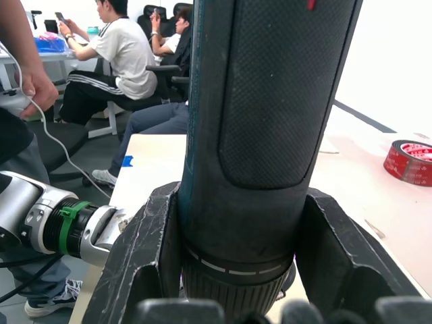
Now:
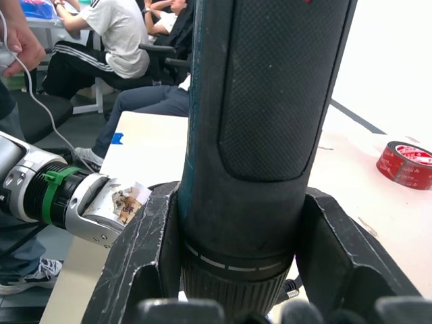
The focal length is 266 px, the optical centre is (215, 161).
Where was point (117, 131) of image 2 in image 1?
[127, 154]
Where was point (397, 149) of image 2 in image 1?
[402, 148]
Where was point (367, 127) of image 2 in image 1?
[376, 127]
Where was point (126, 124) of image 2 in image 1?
[135, 146]
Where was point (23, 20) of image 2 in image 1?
[38, 64]
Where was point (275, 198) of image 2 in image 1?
on the gripper
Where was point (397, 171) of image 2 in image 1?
[405, 170]
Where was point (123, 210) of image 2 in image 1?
hidden
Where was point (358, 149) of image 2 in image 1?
[364, 150]
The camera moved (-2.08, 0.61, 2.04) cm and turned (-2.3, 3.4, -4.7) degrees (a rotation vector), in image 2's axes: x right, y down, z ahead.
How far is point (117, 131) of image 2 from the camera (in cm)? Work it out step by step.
Match in image 1: (127, 154)
Lens distortion: small
Corrected for the turn = (127, 154) rotated by (2.3, -3.4, 4.7) degrees = (110, 135)
Shift in x = 110 - 117 = -7 px, too small to triangulate
Estimated depth ≈ 52.0 cm
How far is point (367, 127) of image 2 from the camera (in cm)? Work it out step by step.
Match in image 1: (376, 127)
Lens distortion: small
Corrected for the turn = (376, 127) rotated by (2.3, -3.4, 4.7) degrees = (358, 130)
Shift in x = 358 - 367 = -9 px, too small to triangulate
Estimated depth ≈ 93.8 cm
